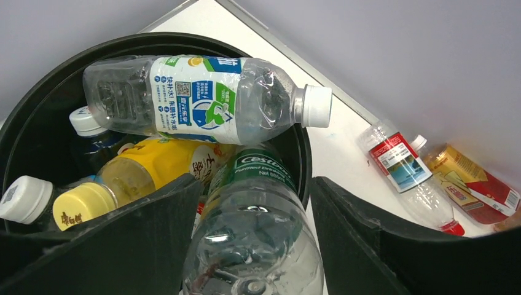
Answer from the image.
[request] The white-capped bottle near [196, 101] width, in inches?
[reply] 2.4 in
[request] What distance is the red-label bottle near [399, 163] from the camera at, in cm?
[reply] 44.4 cm
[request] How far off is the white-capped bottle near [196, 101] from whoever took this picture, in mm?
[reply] 184 mm
